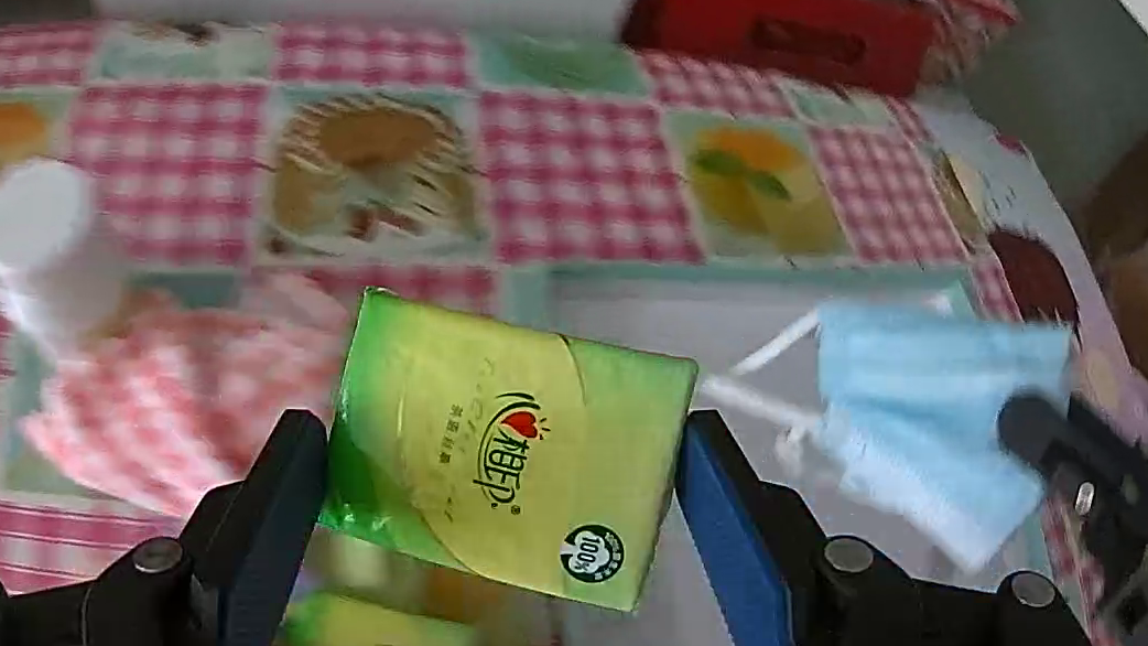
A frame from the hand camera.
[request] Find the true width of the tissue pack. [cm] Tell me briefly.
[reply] The tissue pack: about 6.1 centimeters.
